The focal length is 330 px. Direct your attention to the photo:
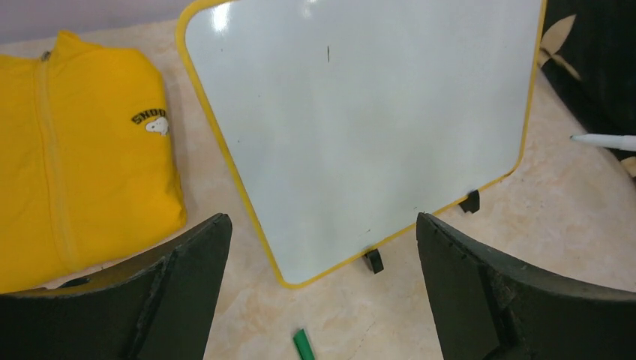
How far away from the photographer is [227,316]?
0.348m

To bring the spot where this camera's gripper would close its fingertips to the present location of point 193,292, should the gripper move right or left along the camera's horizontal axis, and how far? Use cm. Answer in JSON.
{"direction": "left", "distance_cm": 4.3}

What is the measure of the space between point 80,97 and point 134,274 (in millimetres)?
406

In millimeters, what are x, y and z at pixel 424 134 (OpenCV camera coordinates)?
(103, -47, 331)

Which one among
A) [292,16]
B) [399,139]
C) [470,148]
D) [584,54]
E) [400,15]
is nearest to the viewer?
[292,16]

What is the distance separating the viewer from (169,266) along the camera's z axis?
90mm

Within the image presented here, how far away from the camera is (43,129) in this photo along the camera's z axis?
364mm

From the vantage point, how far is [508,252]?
413 mm

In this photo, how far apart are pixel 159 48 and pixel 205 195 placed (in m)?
0.273

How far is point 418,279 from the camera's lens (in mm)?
386

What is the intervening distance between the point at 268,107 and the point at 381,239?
20.7 cm

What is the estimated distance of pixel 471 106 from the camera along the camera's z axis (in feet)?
1.127

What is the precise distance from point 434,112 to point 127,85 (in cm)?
37.0

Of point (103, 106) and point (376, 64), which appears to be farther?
point (103, 106)

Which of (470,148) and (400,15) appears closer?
(400,15)

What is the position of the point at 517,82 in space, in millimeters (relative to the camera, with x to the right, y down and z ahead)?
(216, -109, 358)

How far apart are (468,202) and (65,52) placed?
1.745 ft

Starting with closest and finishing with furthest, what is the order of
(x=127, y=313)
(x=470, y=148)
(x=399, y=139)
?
1. (x=127, y=313)
2. (x=399, y=139)
3. (x=470, y=148)

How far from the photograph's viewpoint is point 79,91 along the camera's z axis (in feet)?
1.255

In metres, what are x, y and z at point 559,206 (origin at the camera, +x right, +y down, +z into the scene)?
(0.331, 0.037, 0.450)

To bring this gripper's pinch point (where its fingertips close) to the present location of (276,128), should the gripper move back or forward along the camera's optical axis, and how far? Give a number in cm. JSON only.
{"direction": "forward", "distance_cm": 10.9}

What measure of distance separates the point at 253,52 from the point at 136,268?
182 millimetres

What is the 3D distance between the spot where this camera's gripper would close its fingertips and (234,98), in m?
0.133

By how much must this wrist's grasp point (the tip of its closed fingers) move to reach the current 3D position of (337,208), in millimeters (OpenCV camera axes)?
(14, 9, 175)

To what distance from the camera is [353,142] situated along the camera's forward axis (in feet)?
0.976

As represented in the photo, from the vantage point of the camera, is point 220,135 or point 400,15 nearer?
point 220,135

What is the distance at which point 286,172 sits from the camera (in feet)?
0.919
